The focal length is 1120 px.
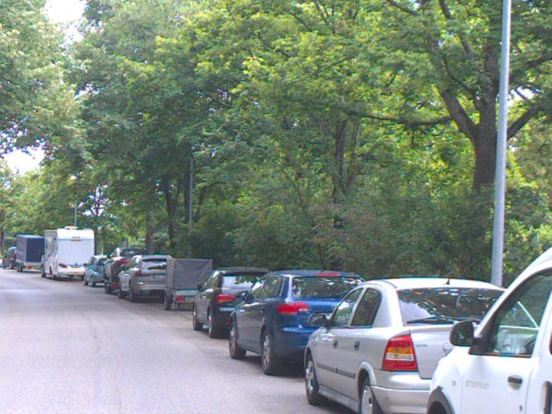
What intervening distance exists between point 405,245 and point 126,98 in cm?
2492

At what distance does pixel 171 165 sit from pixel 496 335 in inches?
1534

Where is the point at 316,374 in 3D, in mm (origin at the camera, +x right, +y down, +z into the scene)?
(459, 1798, 12708)

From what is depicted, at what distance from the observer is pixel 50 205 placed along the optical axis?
251ft

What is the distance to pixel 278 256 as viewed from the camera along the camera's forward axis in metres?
31.6

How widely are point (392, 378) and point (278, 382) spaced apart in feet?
17.7

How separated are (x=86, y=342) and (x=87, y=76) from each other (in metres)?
26.7

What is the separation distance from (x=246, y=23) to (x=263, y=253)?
7.64 metres

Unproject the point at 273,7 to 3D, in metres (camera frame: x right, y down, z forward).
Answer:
(-0.06, -3.18, 19.07)

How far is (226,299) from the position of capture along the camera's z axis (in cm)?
2315

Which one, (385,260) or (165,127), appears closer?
(385,260)

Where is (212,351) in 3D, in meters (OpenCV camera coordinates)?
(-1.12, 2.42, 19.56)

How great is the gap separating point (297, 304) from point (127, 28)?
29389 mm

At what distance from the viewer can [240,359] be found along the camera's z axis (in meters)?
18.4

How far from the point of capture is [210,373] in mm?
15917

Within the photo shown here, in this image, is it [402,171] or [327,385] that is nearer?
[327,385]

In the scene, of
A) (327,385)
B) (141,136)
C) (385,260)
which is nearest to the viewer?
(327,385)

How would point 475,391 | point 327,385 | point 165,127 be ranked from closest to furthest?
point 475,391
point 327,385
point 165,127

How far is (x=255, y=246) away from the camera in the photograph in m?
31.8

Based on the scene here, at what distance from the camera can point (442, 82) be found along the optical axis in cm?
1697

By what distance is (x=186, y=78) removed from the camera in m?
36.0

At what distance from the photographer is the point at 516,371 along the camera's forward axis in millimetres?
6323
